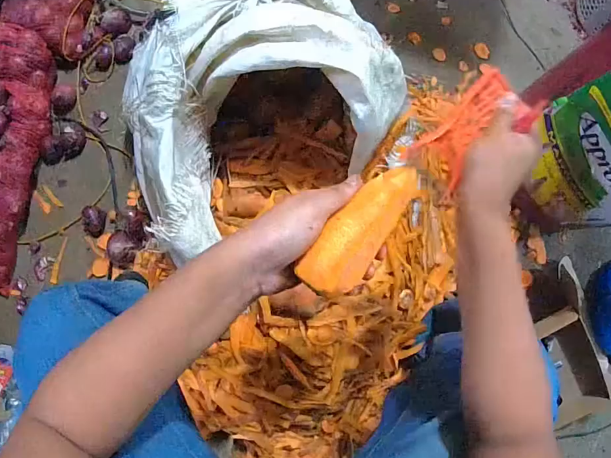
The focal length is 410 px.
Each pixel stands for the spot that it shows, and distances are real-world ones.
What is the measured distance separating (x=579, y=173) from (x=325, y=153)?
1.627ft

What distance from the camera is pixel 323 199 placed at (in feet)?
0.922

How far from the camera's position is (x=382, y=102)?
1.740 ft

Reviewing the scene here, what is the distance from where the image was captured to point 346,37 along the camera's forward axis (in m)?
0.470

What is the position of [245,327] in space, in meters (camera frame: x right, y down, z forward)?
(-0.091, 0.149, 0.600)

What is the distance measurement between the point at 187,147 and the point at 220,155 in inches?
4.00

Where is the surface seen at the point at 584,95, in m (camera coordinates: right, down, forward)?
(0.480, -0.237, 0.551)

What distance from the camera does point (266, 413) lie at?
60.6 centimetres

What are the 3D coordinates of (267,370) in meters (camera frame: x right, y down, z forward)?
(-0.058, 0.214, 0.587)

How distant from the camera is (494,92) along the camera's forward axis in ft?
1.007

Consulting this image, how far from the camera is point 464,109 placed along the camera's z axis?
306mm

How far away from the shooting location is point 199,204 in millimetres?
615

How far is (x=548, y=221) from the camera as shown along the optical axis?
0.906m

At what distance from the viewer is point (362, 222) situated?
28.0 centimetres
